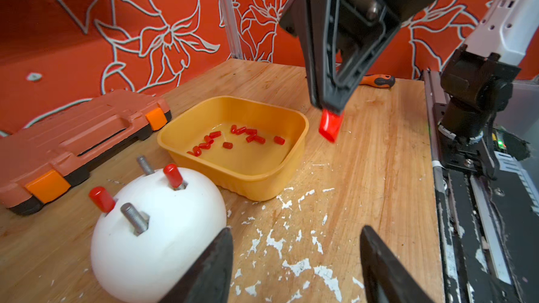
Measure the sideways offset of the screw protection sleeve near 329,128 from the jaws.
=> That's 0.9 inches right.
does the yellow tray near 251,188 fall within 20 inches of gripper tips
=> yes
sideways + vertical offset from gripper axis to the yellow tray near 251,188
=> It's 2.3 inches left and 4.4 inches down in the gripper's frame.
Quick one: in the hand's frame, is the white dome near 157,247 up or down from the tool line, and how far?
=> The TCP, moving up or down in the end effector's frame to center on the white dome near 157,247, needs to go 3.0 inches down.
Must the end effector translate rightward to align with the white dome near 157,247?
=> no
